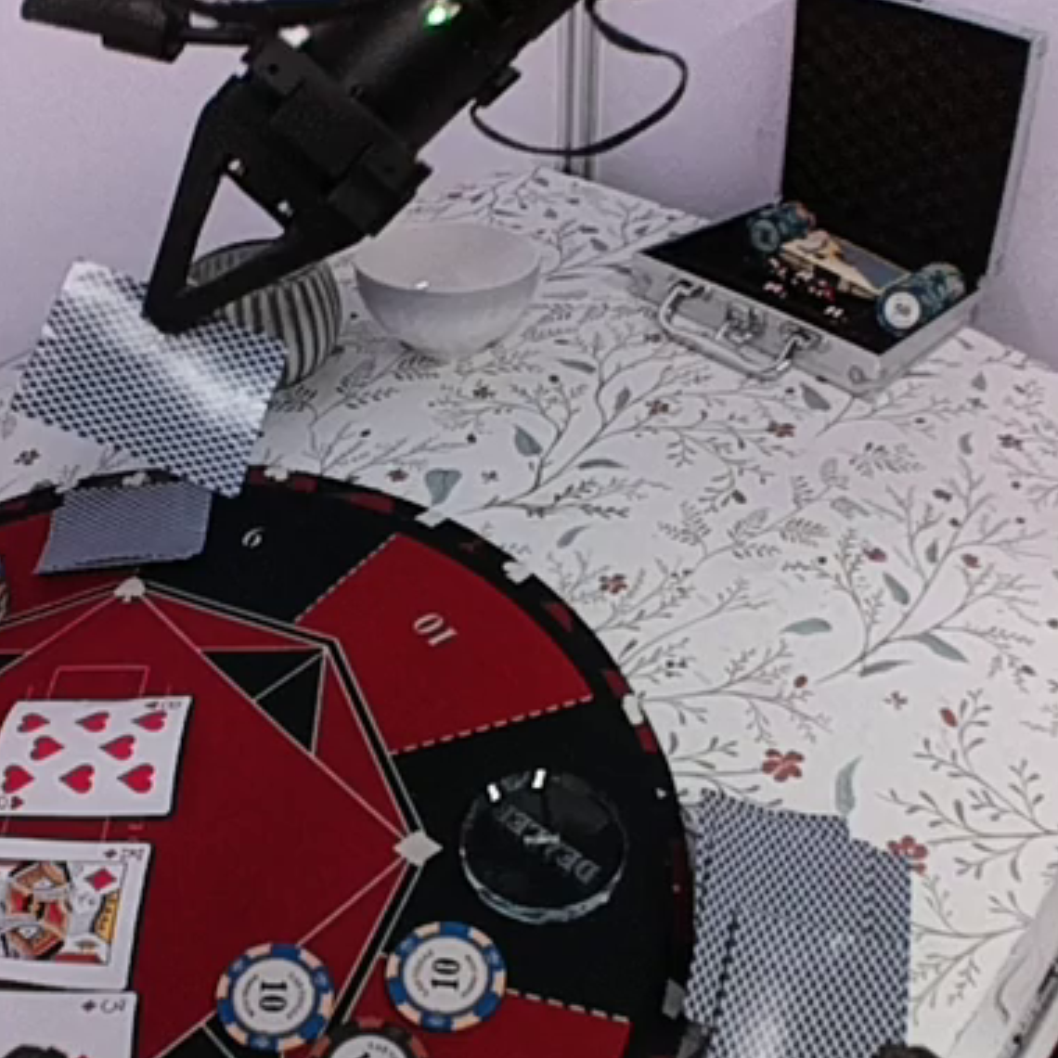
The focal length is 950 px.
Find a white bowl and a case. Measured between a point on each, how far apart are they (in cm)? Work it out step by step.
White bowl: pixel (452, 307), depth: about 53.7 cm
Case: pixel (909, 87), depth: about 58.2 cm
Difference across the image: about 40.6 cm
Depth difference = 58.2 - 53.7 = 4.5 cm
Total distance = sqrt(difference across the image^2 + depth difference^2) = sqrt(40.6^2 + 4.5^2) = 40.8 cm
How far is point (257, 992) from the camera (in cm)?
29.8
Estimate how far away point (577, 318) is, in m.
0.635
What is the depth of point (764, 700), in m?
0.391
